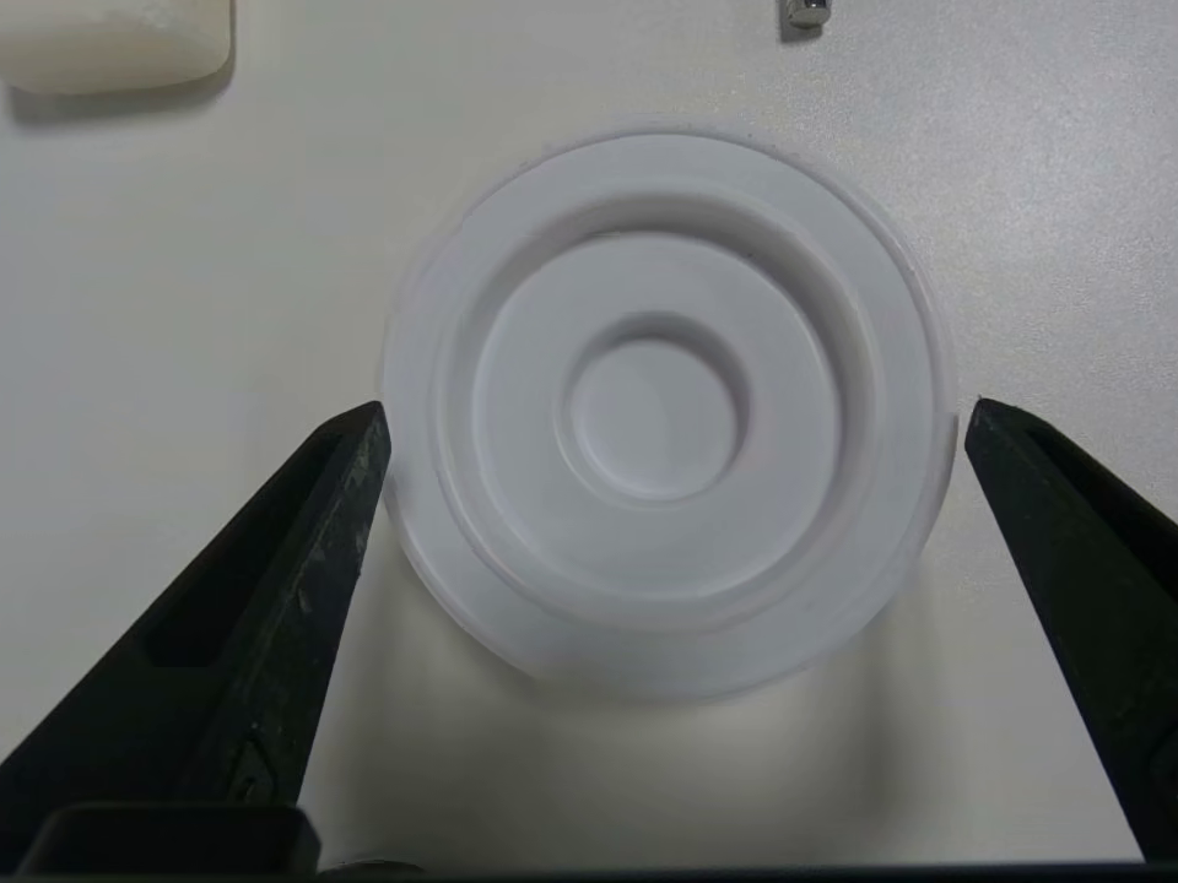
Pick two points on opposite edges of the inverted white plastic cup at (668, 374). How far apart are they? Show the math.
Physical size: about 10.0 cm
Edge pixels: (668, 128), (668, 697)
Apparent size = 697 - 128 = 569 px
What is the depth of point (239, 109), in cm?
19.5
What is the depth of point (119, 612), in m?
0.201
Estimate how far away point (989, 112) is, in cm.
16.1
